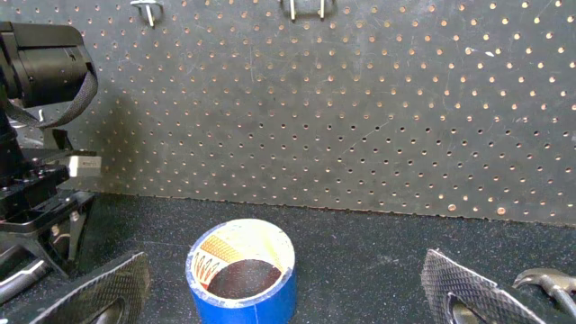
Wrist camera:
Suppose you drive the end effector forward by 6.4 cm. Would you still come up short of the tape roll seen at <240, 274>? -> Yes.
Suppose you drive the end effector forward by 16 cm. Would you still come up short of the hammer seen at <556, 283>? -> No.
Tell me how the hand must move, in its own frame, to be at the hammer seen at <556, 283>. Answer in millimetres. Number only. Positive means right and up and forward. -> +217, -123, +95
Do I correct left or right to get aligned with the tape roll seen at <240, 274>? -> left
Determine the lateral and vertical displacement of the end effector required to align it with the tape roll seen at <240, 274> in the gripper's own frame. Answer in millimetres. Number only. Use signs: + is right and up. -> -46, -152
